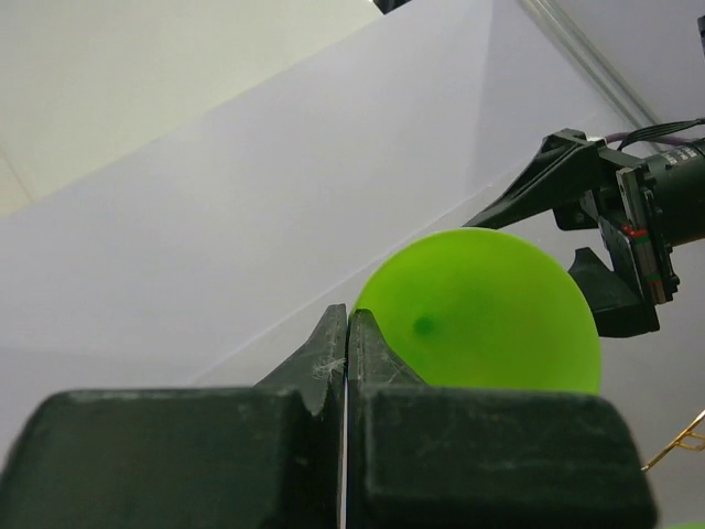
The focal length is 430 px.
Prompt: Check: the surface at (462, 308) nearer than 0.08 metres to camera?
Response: No.

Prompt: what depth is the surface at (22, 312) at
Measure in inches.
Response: 23 inches.

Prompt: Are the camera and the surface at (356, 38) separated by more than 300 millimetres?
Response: Yes.

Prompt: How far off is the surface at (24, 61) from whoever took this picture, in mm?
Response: 719 millimetres.

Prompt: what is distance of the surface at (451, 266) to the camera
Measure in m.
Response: 0.16 metres.

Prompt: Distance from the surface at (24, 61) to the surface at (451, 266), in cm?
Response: 88 centimetres.

